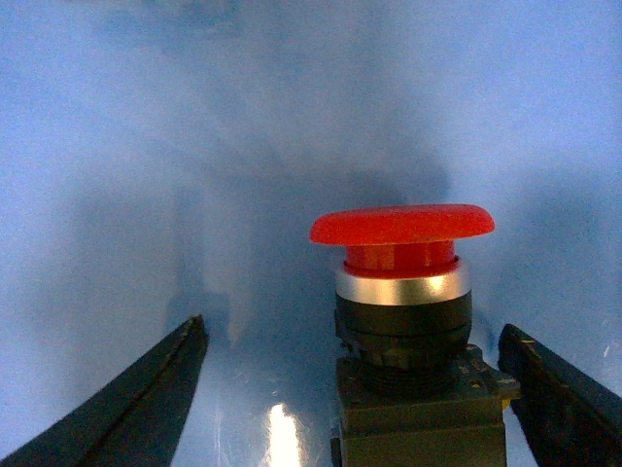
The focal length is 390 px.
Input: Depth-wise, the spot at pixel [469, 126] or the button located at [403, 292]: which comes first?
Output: The button located at [403, 292], by the look of it.
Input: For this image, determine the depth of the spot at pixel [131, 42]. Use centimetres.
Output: Its depth is about 10.7 centimetres.
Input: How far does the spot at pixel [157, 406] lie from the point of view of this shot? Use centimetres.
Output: Looks like 7.6 centimetres.
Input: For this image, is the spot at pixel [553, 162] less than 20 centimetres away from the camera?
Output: yep
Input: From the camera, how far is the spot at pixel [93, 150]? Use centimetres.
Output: It's about 10.7 centimetres away.
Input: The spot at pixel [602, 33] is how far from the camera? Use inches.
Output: Its depth is about 4.2 inches.
